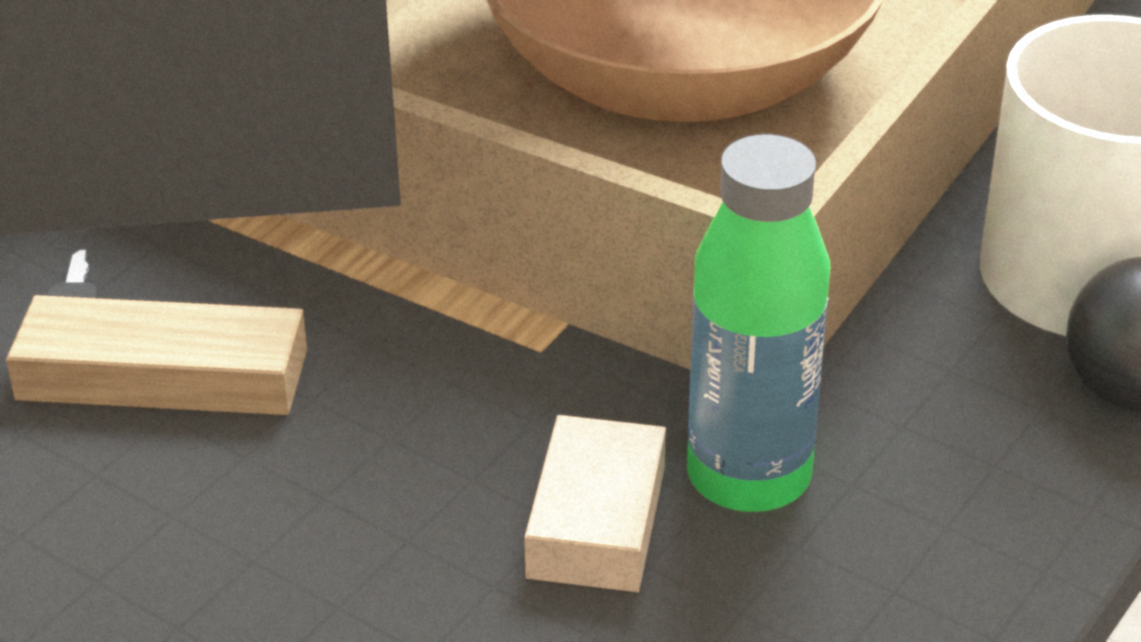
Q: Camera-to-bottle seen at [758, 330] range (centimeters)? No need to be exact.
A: 72
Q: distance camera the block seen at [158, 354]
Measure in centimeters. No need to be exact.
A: 80
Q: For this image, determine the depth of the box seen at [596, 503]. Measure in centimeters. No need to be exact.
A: 74
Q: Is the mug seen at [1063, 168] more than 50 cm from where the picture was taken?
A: Yep
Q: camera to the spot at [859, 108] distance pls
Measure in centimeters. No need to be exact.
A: 96
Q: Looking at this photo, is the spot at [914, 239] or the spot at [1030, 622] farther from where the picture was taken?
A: spot at [914, 239]
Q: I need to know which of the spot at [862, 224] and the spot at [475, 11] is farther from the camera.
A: spot at [475, 11]
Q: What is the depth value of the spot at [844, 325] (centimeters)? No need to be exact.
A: 85
